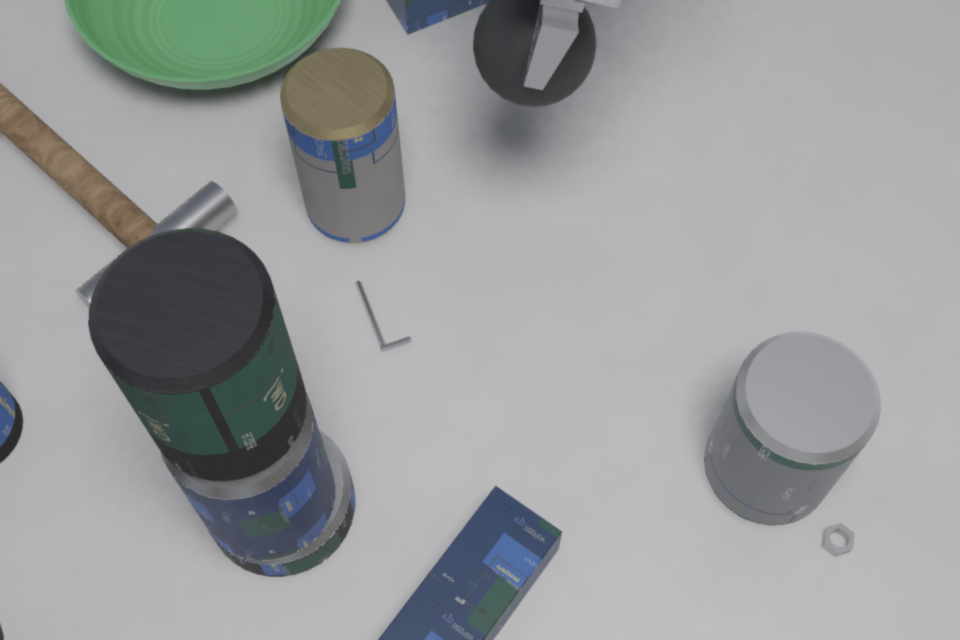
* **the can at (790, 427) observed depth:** 612 mm.
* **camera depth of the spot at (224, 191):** 777 mm.
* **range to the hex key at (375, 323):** 758 mm.
